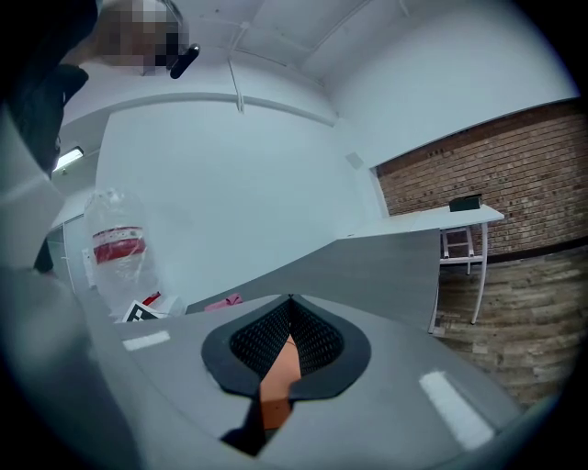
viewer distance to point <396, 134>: 42.1 inches
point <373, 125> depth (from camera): 47.5 inches
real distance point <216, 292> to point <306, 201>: 33.6 inches
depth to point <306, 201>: 41.3 inches
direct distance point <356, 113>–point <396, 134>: 22.2 inches
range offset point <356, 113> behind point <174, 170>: 28.1 inches
